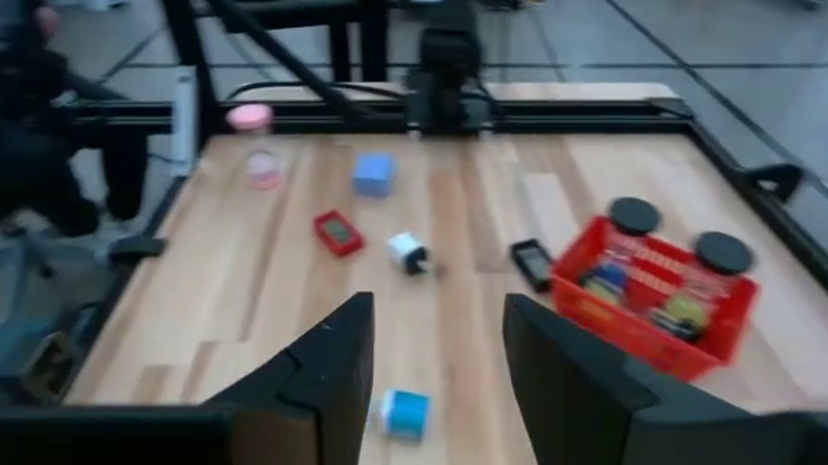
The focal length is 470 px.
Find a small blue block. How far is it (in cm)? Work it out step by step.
Position in the image: (374, 170)
Edge pixels: (352, 175), (391, 175)
Size in pixels = 391 - 352 = 39 px
True size ≈ 4.9 cm
Depth = focal length · true size / size in pixels = 470 · 4.9 / 39 = 59.1 cm
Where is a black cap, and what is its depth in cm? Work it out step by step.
Position in the image: (631, 213)
Edge pixels: (608, 216), (659, 216)
Size in pixels = 659 - 608 = 51 px
True size ≈ 4.4 cm
Depth = focal length · true size / size in pixels = 470 · 4.4 / 51 = 40.5 cm
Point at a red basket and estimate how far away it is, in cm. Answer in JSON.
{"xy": [679, 358], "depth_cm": 38.1}
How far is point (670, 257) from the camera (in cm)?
45.2
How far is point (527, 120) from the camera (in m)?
0.717
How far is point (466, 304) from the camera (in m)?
0.471
